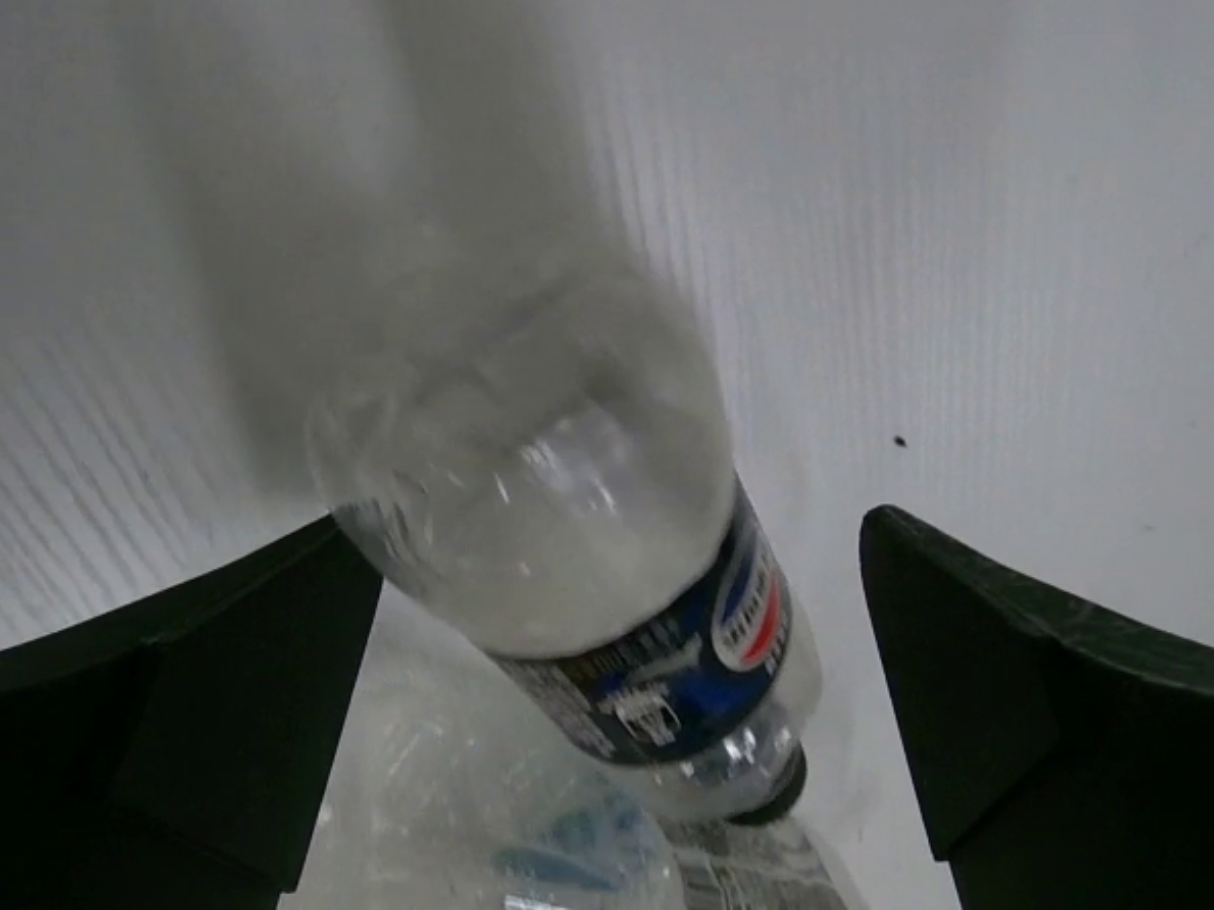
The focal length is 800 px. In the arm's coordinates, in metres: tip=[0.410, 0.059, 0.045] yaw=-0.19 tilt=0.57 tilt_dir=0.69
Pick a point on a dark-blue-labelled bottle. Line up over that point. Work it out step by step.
Dark-blue-labelled bottle: pixel (604, 543)
Going straight down, the gripper lands at: (619, 518)
Gap right in the picture ≈ -0.011 m
Gap up in the picture ≈ 0.012 m, after correcting for the viewing angle (in raw pixels, the point is below the landing spot)
Picture right, in the arm's axes = (cos(yaw), sin(yaw)) = (cos(-0.19), sin(-0.19)) = (0.982, -0.189)
Picture up, in the arm's axes = (-sin(yaw), cos(yaw)) = (0.189, 0.982)
Move = gap right · picture right + gap up · picture up = -0.011 · (0.982, -0.189) + 0.012 · (0.189, 0.982) = (-0.009, 0.014) m
Target = tip + move = (0.410, 0.059) + (-0.009, 0.014) = (0.401, 0.073) m
Distance to move = √((-0.009)² + 0.014²) = 0.017 m
Already lined up (within 0.02 m)? 0.017 < 0.02, so yes
